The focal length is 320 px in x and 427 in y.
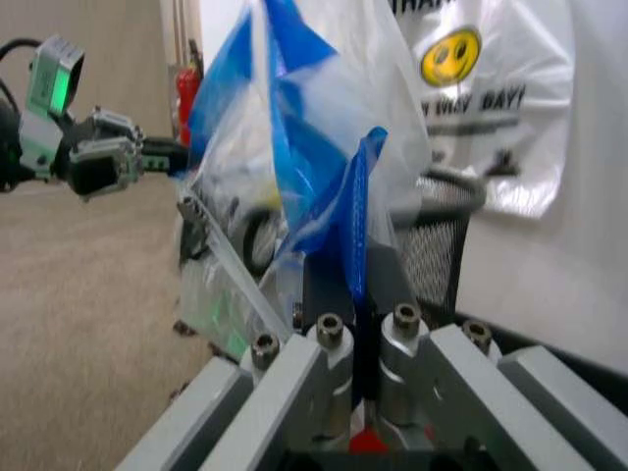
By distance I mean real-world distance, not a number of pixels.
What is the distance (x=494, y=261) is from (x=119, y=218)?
4.373 feet

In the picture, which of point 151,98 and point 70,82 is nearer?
point 70,82

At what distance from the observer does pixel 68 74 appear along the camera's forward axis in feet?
0.89

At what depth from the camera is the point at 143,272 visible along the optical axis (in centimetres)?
85.8

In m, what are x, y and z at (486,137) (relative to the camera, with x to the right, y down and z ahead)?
(0.248, -0.108, 0.450)

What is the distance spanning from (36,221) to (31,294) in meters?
0.70

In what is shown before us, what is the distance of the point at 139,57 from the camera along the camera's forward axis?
198.1cm

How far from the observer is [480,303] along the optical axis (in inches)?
20.77

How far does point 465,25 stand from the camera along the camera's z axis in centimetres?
45.9

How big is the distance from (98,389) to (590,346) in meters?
0.72

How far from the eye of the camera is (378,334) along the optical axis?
9.8 cm

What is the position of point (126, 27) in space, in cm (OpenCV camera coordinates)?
(-112.7, -96.0, 190.4)

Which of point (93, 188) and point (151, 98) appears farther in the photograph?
point (151, 98)

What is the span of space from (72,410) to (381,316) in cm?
54.5

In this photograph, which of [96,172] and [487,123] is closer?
[96,172]

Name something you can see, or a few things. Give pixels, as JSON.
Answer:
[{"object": "fine wire mesh", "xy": [439, 245]}, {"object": "thin blue strip", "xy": [358, 211]}]

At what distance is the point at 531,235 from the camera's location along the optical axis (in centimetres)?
46.3

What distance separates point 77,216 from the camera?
52.23 inches
